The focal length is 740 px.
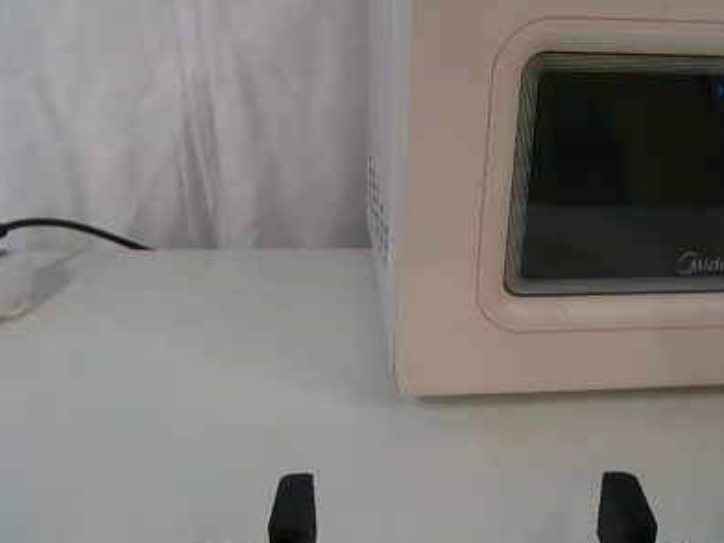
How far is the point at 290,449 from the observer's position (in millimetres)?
380

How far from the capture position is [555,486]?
348 mm

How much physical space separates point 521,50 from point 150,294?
1.134 feet

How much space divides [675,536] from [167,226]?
52.0 cm

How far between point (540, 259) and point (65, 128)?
467 mm

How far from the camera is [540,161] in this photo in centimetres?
34.9

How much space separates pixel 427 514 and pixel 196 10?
0.468 m

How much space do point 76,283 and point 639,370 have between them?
1.348ft

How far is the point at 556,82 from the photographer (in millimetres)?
331

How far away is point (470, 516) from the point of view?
1.089 feet

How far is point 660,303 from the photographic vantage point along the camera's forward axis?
0.383 m

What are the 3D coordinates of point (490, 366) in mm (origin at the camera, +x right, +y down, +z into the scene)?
(69, 51, 390)

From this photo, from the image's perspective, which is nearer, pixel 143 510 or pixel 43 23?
pixel 143 510

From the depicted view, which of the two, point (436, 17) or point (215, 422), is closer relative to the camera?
point (436, 17)

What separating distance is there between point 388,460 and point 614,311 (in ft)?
0.464

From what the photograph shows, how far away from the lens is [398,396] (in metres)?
0.424

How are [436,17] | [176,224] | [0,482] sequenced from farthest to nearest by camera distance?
[176,224], [0,482], [436,17]

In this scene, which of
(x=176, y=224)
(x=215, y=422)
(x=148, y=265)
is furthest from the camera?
(x=176, y=224)

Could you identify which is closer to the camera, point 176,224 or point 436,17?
point 436,17

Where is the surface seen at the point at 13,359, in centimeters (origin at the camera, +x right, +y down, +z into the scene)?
(-21.4, 5.4, 47.0)

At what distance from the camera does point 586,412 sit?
402 millimetres

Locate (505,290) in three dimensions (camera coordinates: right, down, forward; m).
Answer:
(0.074, 0.010, 0.376)

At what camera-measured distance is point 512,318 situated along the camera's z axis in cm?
37.9
